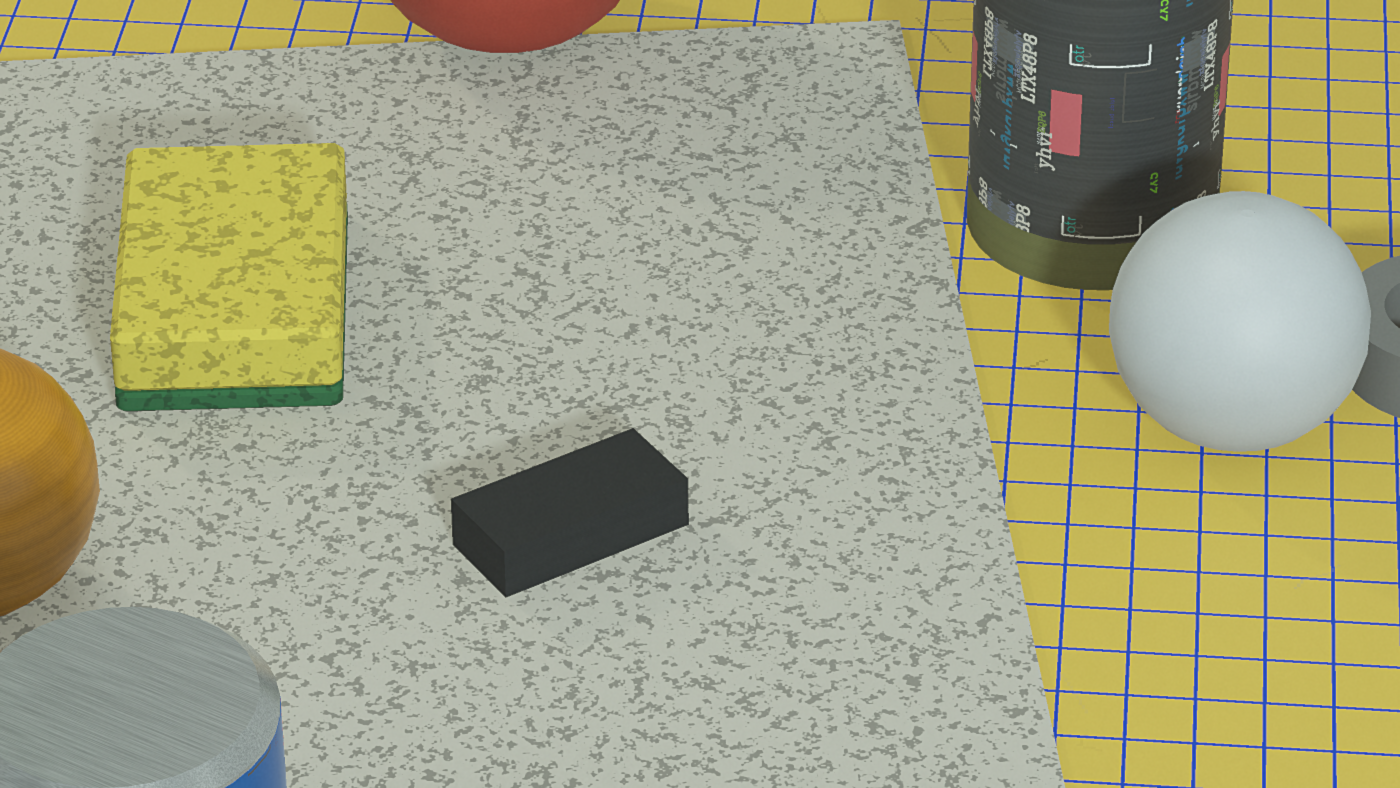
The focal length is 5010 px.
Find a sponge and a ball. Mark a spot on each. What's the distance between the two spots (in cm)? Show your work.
Sponge: pixel (231, 278), depth: about 131.2 cm
Ball: pixel (1240, 321), depth: about 124.9 cm
Offset in the image plane: about 25.8 cm
Depth offset = 131.2 - 124.9 = 6.3 cm
Straight-line distance = sqrt(offset in the image plane^2 + depth offset^2) = sqrt(25.8^2 + 6.3^2) = 26.6 cm
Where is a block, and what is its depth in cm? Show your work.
Position in the image: (569, 512)
Edges: (462, 554), (677, 469)
Size in pixels = sqrt((677 - 462)^2 + (554 - 469)^2) = 231 px
Real size: about 5.8 cm
Distance = focal length * real size / size in pixels = 5010 * 5.8 / 231 = 125.8 cm
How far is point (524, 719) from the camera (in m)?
1.203
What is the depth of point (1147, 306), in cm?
126.1
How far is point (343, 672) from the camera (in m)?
1.218
